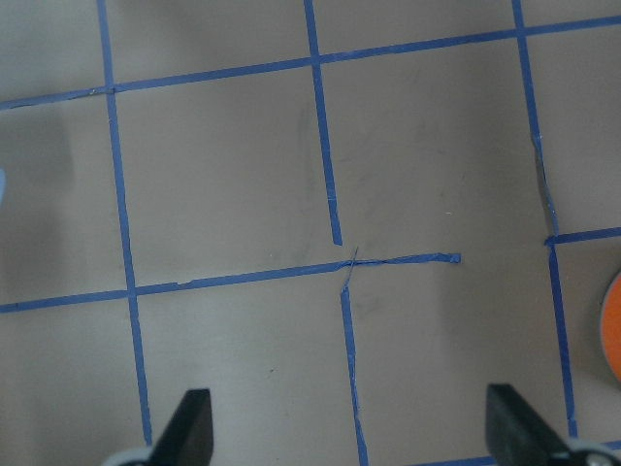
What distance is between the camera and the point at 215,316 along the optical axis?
51.6 cm

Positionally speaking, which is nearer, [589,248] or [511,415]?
[511,415]

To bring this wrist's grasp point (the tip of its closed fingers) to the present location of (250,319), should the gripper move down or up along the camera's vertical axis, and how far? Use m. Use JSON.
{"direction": "down", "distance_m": 0.039}

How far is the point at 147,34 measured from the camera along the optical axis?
526mm

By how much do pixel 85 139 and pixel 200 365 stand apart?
29.5cm

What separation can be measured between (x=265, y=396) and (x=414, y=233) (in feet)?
0.824

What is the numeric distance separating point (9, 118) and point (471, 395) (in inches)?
24.54

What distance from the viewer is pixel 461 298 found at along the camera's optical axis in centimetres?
50.7

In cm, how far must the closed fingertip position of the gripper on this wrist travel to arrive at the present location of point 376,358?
36.3

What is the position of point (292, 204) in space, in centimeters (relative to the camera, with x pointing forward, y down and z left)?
(51.6, -3.5, 2.2)

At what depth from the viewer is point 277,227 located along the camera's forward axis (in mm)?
516

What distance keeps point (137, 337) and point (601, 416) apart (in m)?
0.530

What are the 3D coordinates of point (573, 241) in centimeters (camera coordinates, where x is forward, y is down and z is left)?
(50.3, 0.7, -29.4)

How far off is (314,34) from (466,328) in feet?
1.237

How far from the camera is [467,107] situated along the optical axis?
511 mm

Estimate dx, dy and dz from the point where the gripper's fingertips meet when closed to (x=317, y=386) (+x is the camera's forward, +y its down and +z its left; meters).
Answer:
(0.350, 0.114, 0.005)

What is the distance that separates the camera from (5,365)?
52.5 cm

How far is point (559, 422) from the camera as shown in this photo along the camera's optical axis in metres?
0.500

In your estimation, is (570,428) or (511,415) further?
(570,428)

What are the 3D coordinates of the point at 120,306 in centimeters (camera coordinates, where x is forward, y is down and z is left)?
(52.1, 8.3, 22.1)

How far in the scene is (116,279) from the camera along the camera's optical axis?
522 mm

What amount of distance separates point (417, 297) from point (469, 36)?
0.995 feet

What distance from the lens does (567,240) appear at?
1.652 feet

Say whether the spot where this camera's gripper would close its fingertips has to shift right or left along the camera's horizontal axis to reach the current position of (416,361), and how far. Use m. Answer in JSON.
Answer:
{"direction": "right", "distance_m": 0.106}
